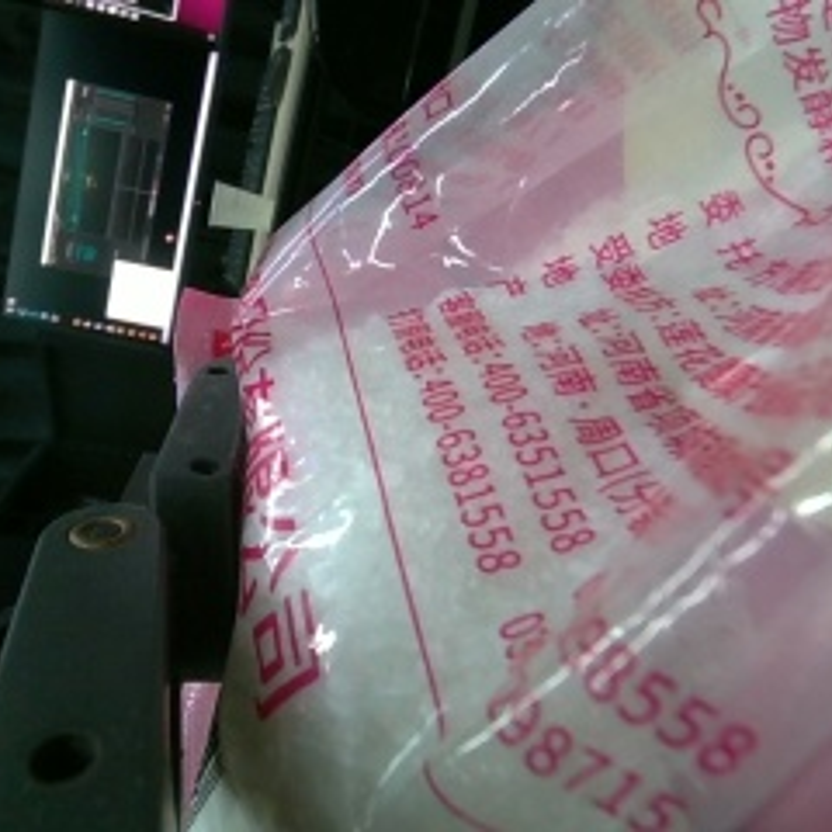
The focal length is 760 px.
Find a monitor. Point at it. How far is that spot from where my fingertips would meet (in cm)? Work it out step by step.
Where the fingertips would meet: pixel (396, 466), depth: about 11.4 cm
Monitor: pixel (126, 71), depth: about 177.6 cm
Ahead = object depth - fingertip depth = 177.6 - 11.4 = 166.2 cm
Right of the fingertips: about -49.7 cm
Down from the fingertips: about -82.6 cm
Total distance = sqrt(ahead^2 + right^2 + down^2) = sqrt(166.2^2 + (-49.7)^2 + (-82.6)^2) = 192.1 cm
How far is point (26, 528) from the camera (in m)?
1.592
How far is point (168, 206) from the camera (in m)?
1.818
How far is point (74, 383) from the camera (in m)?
1.916
